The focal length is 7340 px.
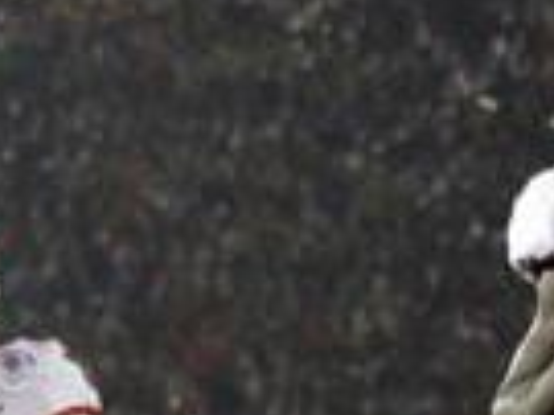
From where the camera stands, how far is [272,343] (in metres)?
40.9

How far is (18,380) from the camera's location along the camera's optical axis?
10.6 m

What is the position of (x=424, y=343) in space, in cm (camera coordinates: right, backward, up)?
(81, -4040, -75)

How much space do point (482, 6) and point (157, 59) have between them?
1971 millimetres

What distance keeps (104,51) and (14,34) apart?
552mm

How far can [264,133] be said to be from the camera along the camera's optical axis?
43.3m

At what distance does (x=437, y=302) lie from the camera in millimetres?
40873

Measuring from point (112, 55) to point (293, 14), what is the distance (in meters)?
1.17

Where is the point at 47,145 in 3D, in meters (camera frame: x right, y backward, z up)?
(-1.34, -42.82, 0.36)

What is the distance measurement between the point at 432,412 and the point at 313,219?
2648 mm

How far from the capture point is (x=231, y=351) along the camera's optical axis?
40.9 metres

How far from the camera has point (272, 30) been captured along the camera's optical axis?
1739 inches

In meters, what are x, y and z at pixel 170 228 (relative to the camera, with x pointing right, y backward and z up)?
(-0.61, -42.06, -0.12)

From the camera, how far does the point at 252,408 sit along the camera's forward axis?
40.4 metres

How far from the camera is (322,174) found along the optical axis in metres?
42.7

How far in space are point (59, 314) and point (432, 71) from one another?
3540mm

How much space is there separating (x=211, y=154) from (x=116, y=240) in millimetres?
1396

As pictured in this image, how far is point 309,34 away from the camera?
44136mm
